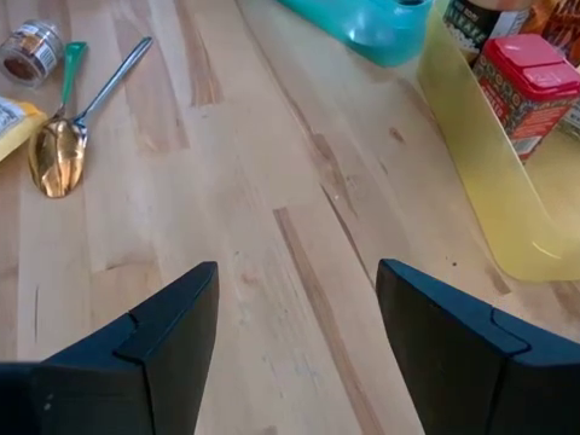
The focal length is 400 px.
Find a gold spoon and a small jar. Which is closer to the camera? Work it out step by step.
Gold spoon: pixel (61, 152), depth ≈ 30.4 cm
Small jar: pixel (28, 51), depth ≈ 34.2 cm
Comparison: 30.4 < 34.2
Closer to the camera: gold spoon
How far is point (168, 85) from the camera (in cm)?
37.3
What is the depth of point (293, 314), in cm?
25.0
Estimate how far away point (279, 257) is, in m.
0.27
